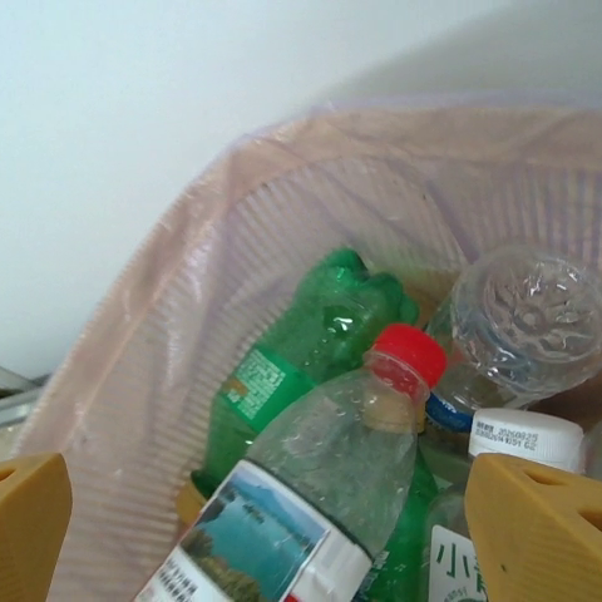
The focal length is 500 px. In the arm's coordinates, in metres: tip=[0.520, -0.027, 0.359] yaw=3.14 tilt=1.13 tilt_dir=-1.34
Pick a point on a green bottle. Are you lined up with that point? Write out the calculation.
Green bottle: pixel (321, 327)
Spot straight below the gripper: (429, 565)
Error right in the image ≈ -0.026 m
Error up in the image ≈ 0.100 m
Image right, in the arm's axes = (cos(yaw), sin(yaw)) = (cos(3.14), sin(3.14)) = (-1.000, 0.002)
Image up, in the arm's axes = (-sin(yaw), cos(yaw)) = (-0.002, -1.000)
Move = error right × image right + error up × image up = -0.026 × (-1.000, 0.002) + 0.100 × (-0.002, -1.000) = (0.026, -0.100) m
Target = tip + move = (0.520, -0.027) + (0.026, -0.100) = (0.546, -0.127) m
Distance to move = √(0.026² + (-0.100)²) = 0.103 m
Lined up (within 0.02 m)? 0.103 ≥ 0.02, so no
